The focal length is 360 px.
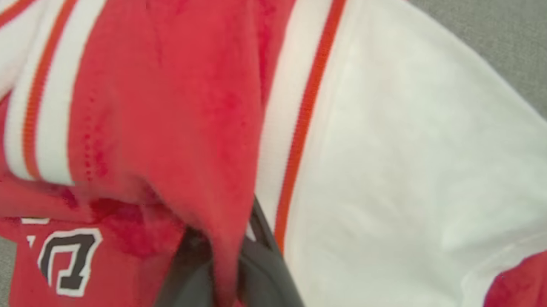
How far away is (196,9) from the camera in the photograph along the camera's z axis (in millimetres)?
100

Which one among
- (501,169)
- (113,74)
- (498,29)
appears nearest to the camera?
(113,74)

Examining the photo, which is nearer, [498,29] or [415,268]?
[415,268]

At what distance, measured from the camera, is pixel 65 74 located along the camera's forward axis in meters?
0.091

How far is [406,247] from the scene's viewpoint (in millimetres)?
113

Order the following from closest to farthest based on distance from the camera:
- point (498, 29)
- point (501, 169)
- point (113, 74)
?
1. point (113, 74)
2. point (501, 169)
3. point (498, 29)

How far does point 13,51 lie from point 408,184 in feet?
0.386

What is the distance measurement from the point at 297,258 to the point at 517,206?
0.221ft

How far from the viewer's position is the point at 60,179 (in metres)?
0.092

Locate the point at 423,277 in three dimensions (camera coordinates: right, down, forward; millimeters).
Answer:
(45, 37, 115)

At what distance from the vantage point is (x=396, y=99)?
0.107 meters

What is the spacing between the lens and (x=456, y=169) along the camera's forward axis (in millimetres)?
113

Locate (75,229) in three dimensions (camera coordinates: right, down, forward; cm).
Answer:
(-6.5, 2.5, 11.0)

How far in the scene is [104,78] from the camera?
9.2cm

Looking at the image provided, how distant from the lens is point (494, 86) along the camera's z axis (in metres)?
0.109

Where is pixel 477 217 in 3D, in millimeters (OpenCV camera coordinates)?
(62, 20, 119)

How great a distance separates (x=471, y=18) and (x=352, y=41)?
6.75 inches

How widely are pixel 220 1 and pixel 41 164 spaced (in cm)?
6.7

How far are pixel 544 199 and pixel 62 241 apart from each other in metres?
0.149

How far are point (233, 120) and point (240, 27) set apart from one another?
1.01 inches

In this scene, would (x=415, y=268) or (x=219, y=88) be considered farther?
(x=415, y=268)

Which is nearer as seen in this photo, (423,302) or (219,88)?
(219,88)

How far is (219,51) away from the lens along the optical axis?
0.097 m
